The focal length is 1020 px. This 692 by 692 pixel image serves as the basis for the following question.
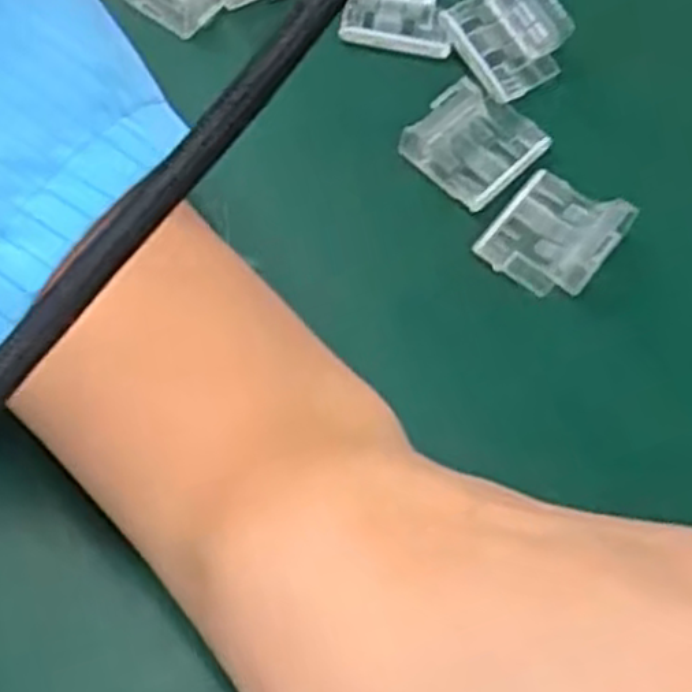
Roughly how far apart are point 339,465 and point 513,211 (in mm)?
101

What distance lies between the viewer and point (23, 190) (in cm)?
16.6

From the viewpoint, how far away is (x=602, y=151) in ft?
0.837

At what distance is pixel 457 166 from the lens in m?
0.246

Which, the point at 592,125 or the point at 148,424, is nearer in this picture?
the point at 148,424

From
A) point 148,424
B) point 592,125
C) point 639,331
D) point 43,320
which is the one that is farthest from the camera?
point 592,125

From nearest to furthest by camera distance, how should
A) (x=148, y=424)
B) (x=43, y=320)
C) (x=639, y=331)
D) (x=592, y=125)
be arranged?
(x=43, y=320), (x=148, y=424), (x=639, y=331), (x=592, y=125)

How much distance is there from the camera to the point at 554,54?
0.869 ft

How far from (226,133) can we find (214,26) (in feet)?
0.447

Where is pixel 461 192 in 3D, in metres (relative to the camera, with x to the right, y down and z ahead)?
(0.028, -0.037, 0.244)

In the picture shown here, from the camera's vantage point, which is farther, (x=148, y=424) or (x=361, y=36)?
(x=361, y=36)

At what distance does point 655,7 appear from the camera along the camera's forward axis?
0.917ft

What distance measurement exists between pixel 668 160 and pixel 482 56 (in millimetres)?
53

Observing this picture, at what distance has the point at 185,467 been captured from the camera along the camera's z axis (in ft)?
0.528

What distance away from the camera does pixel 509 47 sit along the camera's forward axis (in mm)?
259

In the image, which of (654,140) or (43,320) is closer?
(43,320)

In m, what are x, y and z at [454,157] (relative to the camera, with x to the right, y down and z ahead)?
(0.026, -0.046, 0.247)

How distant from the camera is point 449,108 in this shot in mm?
245

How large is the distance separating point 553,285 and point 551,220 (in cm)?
1.7

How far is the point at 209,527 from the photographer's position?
0.159 metres

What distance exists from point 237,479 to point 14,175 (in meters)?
0.063

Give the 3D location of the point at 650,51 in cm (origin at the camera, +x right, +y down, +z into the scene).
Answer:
(8.1, -7.9, 27.6)

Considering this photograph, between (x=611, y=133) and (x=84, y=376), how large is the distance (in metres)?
0.156
